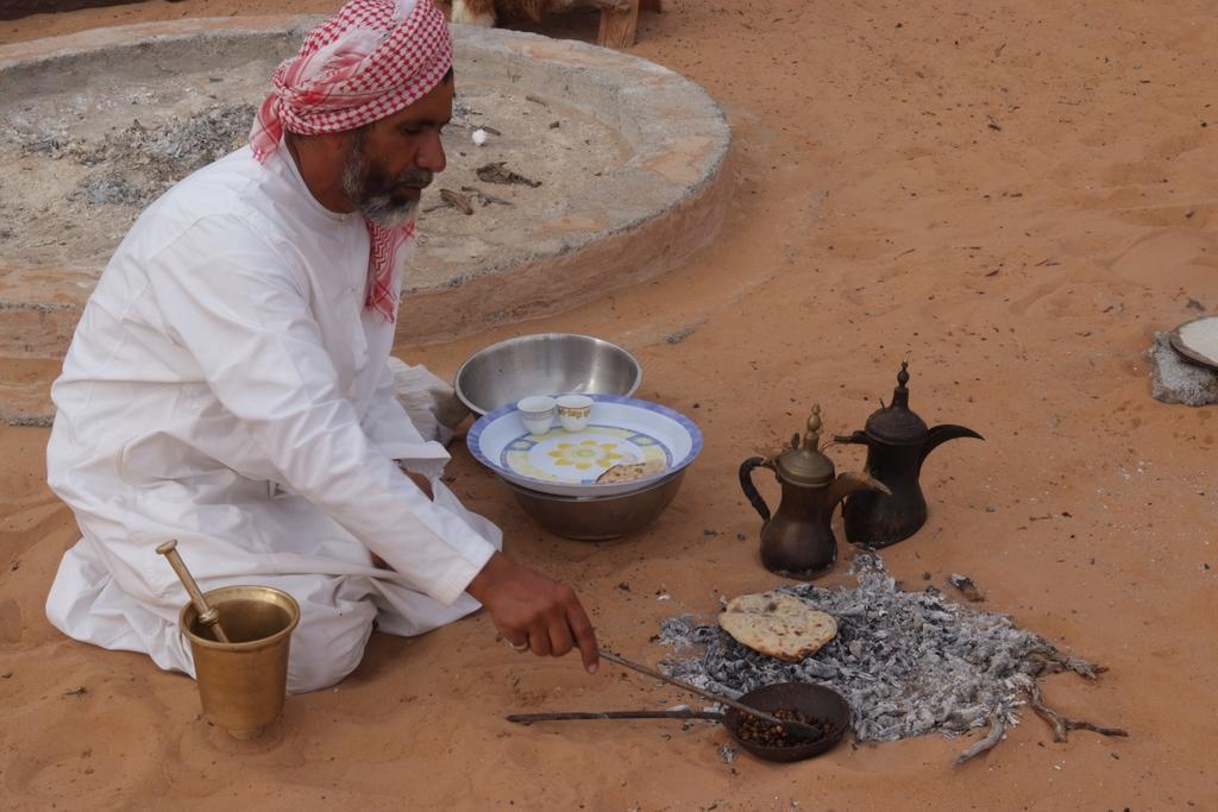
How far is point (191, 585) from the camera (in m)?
2.588
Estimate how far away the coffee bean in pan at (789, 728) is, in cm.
272.5
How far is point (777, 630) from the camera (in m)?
2.977
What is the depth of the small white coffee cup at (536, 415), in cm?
366.6
